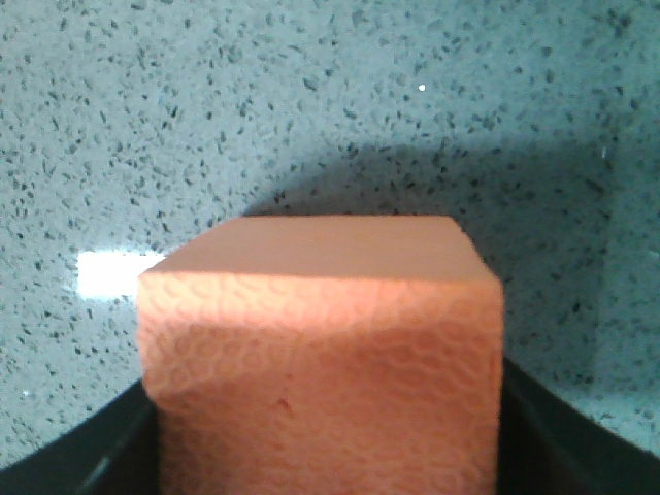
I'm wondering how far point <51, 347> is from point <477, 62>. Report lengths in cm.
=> 15.0 cm.
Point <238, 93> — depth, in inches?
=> 5.4 in.
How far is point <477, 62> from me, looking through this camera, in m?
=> 0.130 m.
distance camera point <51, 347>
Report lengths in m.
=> 0.160 m.
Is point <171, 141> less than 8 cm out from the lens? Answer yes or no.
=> No.
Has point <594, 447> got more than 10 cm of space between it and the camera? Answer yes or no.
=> No.
